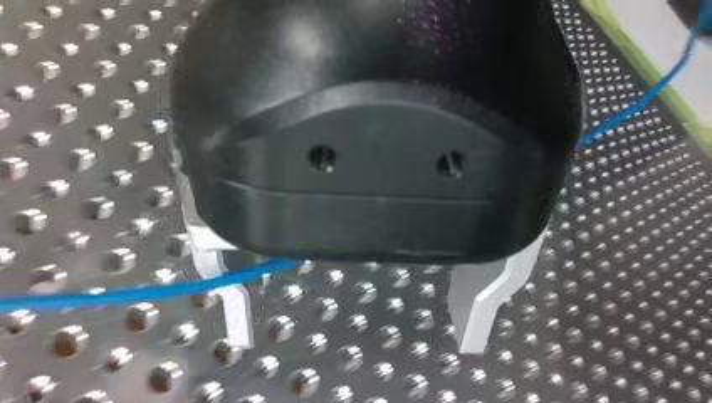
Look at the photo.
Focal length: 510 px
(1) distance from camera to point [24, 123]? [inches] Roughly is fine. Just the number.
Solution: 8
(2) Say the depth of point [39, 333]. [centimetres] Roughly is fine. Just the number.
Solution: 18
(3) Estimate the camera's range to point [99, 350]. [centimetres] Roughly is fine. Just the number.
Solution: 19
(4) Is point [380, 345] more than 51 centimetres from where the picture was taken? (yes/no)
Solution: No
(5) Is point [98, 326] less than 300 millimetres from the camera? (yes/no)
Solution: Yes
